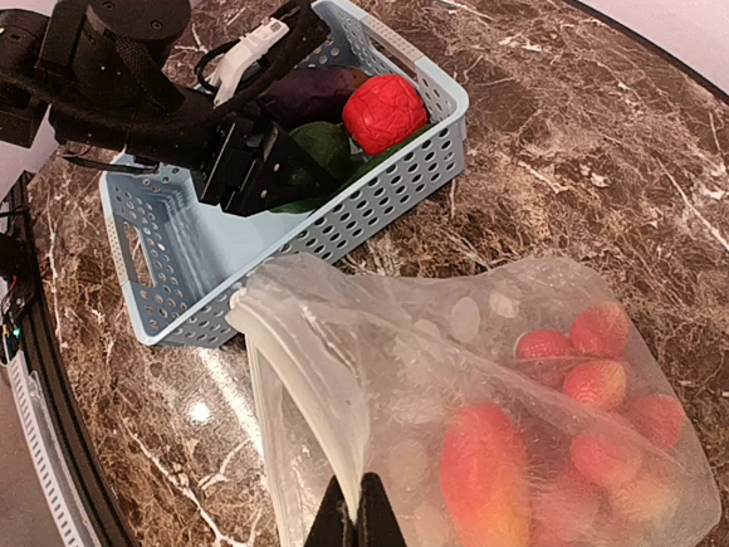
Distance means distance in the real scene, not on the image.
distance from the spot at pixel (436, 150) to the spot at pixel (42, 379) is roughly 52.5 cm
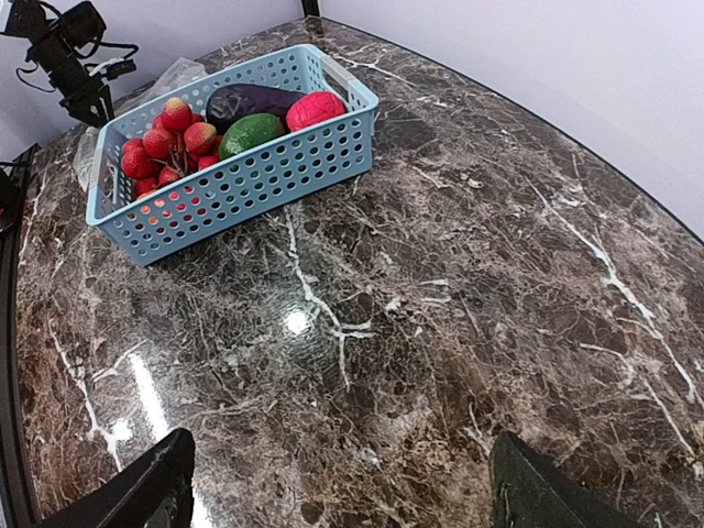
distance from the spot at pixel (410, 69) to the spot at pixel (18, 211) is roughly 68.7 cm
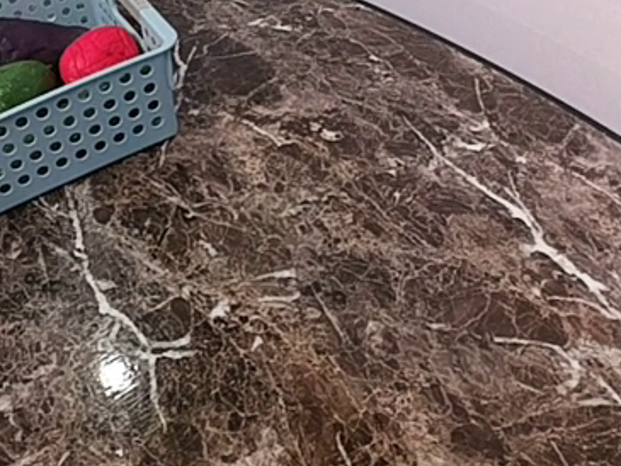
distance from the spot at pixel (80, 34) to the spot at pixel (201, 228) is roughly 21.9 cm
